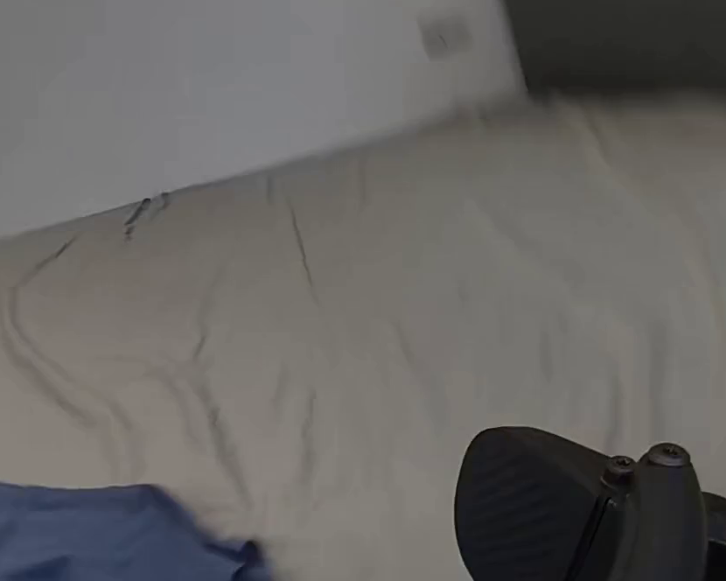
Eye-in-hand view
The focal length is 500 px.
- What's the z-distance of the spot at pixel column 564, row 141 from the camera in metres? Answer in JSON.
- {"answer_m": 1.15}
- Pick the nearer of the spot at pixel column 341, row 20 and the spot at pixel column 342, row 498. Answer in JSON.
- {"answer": "spot at pixel column 342, row 498"}
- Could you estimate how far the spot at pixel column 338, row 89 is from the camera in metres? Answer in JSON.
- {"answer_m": 1.40}
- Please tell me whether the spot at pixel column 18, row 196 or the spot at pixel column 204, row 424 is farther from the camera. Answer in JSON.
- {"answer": "spot at pixel column 18, row 196"}
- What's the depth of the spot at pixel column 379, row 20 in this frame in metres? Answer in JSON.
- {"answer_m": 1.36}
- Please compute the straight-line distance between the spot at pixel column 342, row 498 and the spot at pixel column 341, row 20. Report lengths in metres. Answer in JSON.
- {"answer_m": 1.33}
